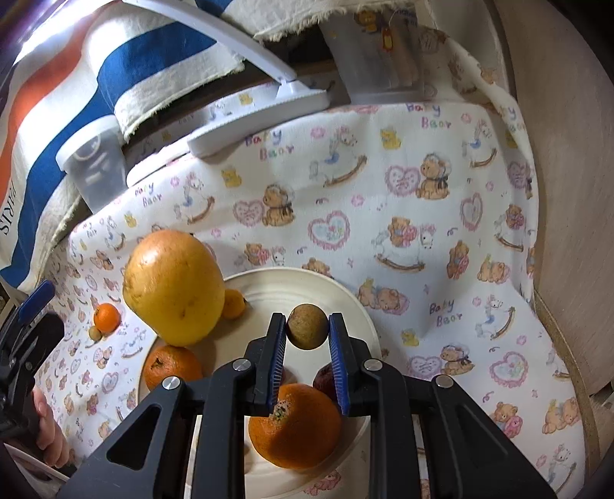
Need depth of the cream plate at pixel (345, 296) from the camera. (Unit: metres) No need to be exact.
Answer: Approx. 0.17 metres
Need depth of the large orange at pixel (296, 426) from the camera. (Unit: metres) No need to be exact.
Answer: Approx. 0.09 metres
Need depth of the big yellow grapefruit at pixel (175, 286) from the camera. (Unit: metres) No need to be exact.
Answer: Approx. 0.14 metres
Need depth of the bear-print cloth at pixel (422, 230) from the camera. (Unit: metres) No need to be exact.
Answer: Approx. 0.17 metres
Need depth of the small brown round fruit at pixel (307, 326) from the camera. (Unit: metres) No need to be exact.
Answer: Approx. 0.11 metres
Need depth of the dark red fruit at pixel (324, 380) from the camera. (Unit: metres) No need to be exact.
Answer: Approx. 0.12 metres
